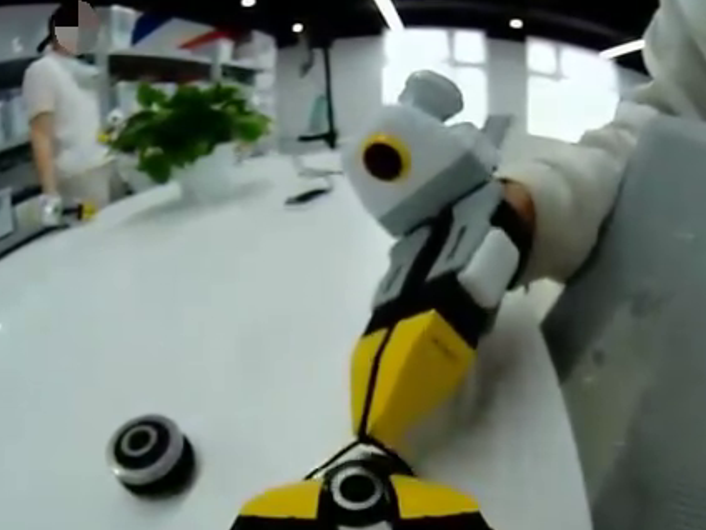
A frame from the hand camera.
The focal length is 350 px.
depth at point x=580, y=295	22.6 cm.
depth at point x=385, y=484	11.0 cm.
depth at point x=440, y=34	430.8 cm.
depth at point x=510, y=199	19.3 cm.
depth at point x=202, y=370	20.6 cm.
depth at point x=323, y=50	190.1 cm.
